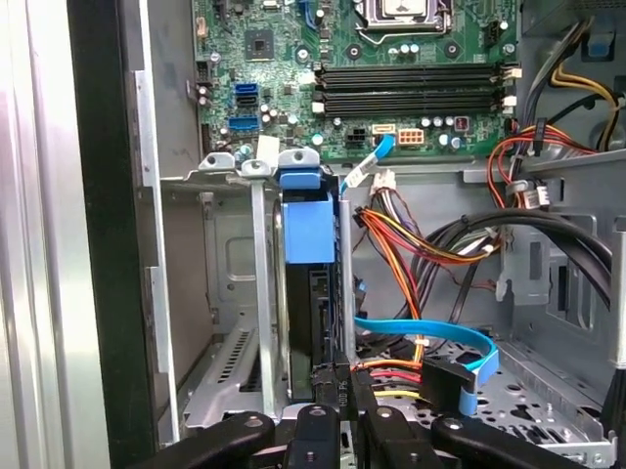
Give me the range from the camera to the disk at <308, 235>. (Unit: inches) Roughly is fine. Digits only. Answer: 7
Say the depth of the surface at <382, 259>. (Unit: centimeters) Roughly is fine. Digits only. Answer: 33
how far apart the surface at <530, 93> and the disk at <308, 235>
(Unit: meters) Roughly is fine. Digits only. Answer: 0.24
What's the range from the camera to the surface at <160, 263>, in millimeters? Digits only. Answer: 161
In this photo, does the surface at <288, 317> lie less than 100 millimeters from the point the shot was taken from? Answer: no
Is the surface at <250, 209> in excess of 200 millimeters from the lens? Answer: yes
